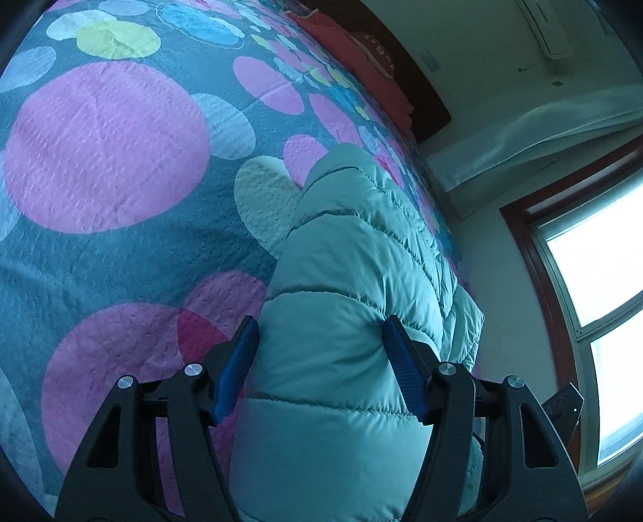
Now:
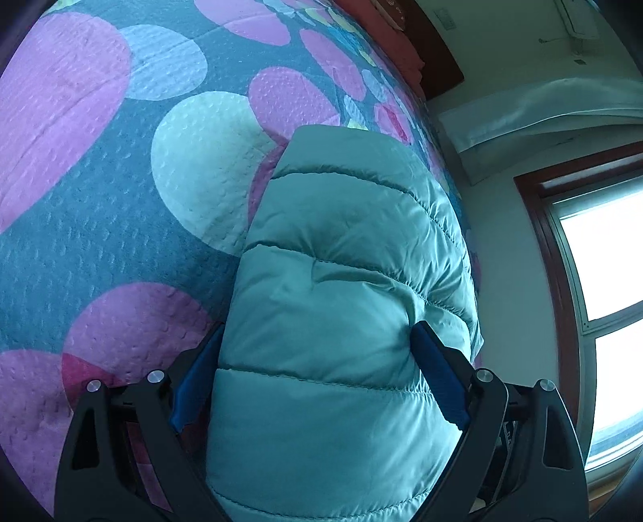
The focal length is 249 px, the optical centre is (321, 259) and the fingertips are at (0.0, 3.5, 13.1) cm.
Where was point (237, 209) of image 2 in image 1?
[286, 237]
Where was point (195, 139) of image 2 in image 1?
[257, 190]
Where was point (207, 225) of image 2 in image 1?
[271, 244]
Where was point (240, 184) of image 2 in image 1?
[286, 222]
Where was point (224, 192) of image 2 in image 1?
[277, 226]
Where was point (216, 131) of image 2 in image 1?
[268, 185]
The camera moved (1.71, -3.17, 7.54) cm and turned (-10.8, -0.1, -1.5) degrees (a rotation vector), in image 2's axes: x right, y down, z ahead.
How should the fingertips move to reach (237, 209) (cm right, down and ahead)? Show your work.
Same point in image 1: (286, 237)
Lens distortion: too large to triangulate
Depth: about 12.7 cm
Right of the camera: about -4.5 cm
Down from the camera: about -2.7 cm
From the fingertips = (right, down, depth) - fingertips = (-4.5, -2.7, 12.7) - (0.0, 3.5, 13.1) = (-4.5, -6.2, -0.4) cm
Would the fingertips close on that exact spot? no
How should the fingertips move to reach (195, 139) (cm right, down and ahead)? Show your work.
Same point in image 1: (257, 190)
Lens distortion: too large to triangulate
Depth: about 11.3 cm
Right of the camera: about -7.0 cm
Down from the camera: about -6.7 cm
From the fingertips = (right, down, depth) - fingertips = (-7.0, -6.7, 11.3) - (0.0, 3.5, 13.1) = (-7.0, -10.2, -1.8) cm
Would the fingertips close on that exact spot? no
